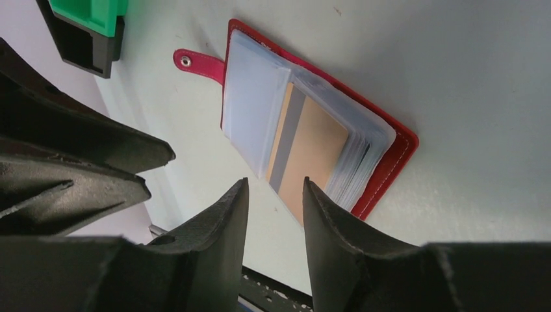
- How far away from the viewer does the spot at pixel (384, 167) sit (mm)? Number only.
= 147
- What's the depth to the spot at pixel (186, 133) (mm)? Number only.
= 358
- Is the spot at pixel (237, 148) farther from the camera than the spot at pixel (338, 179)? (Y/N)
= Y
